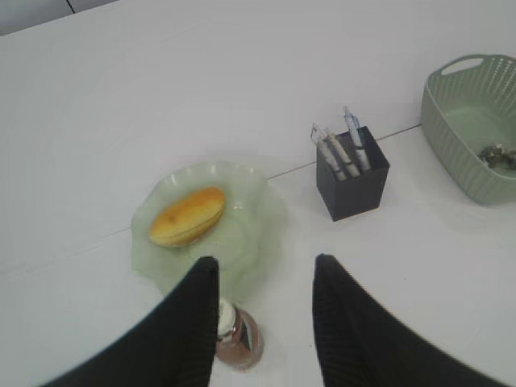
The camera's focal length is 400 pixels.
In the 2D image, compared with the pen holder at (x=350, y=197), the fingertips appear lower.
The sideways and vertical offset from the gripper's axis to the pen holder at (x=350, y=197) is 0.117 meters right and 0.136 meters down.
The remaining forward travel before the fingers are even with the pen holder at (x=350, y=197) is 0.382 meters.
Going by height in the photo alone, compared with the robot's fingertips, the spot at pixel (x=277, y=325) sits lower.
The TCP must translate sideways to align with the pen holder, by 0.117 meters right.
